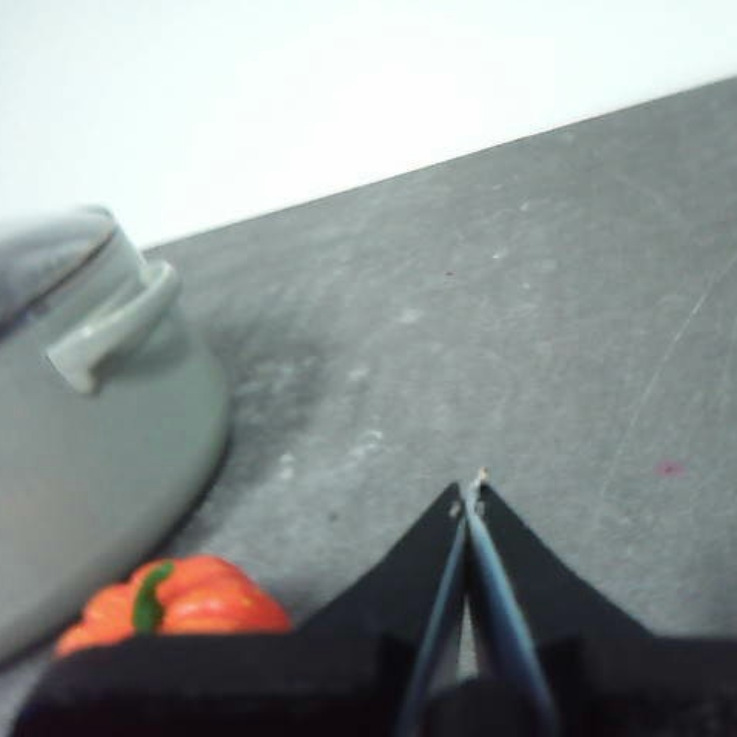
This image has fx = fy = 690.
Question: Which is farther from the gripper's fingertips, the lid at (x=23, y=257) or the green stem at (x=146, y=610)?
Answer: lid

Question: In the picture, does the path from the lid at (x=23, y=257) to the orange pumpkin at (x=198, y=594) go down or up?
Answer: down

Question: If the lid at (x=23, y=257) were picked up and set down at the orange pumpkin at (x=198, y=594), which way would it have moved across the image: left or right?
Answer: right

